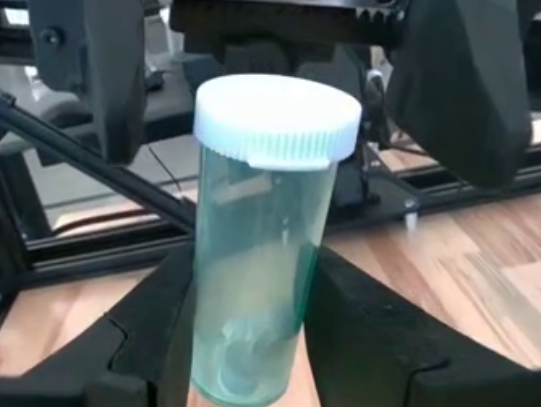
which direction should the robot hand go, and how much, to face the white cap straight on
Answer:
right: 2 mm; up: 36 mm
